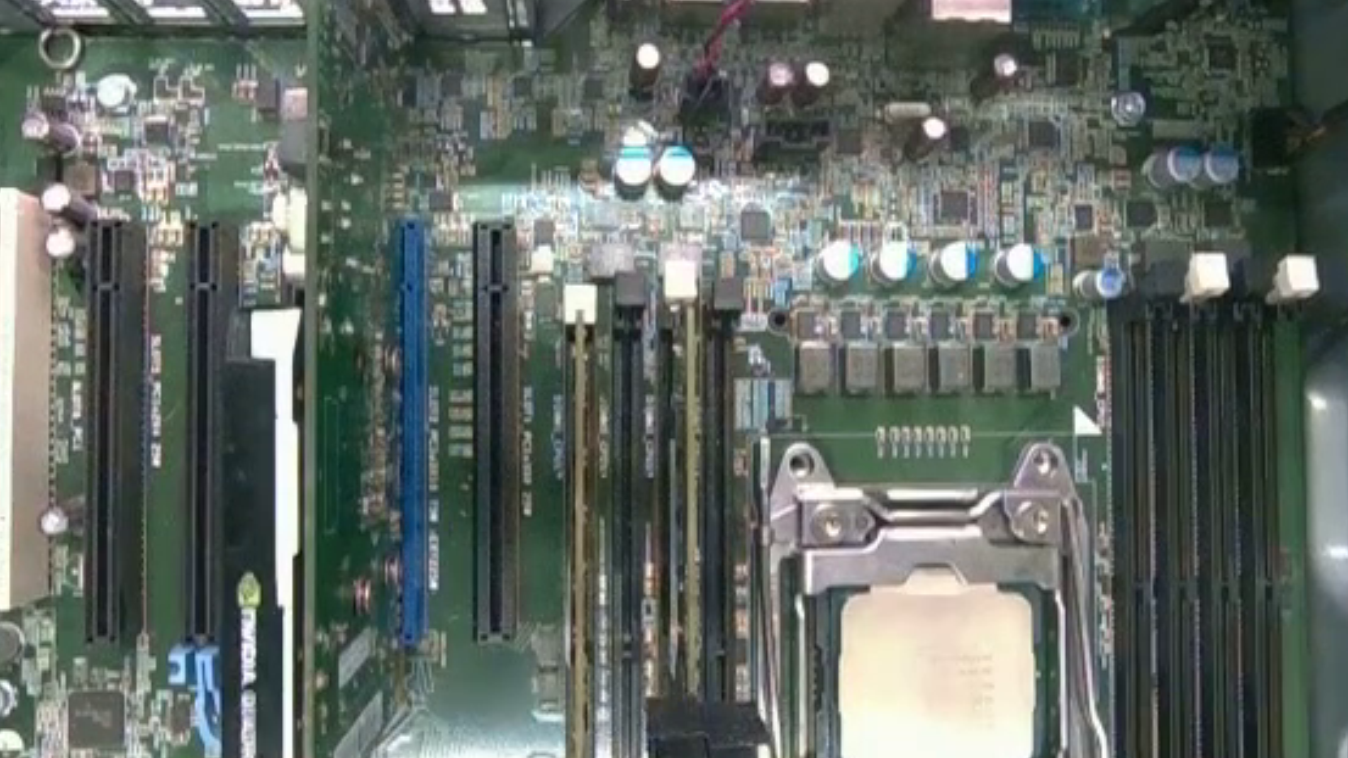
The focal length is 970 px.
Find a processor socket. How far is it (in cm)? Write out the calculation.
Pixel: (925, 656)
Edges: (766, 645), (1095, 645)
Size in the image = 1095 - 766 = 329 px
Actual size ≈ 7.4 cm
Depth = focal length · actual size / size in the image = 970 · 7.4 / 329 = 21.8 cm
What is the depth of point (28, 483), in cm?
19.9
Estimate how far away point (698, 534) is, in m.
0.214
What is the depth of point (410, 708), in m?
0.211
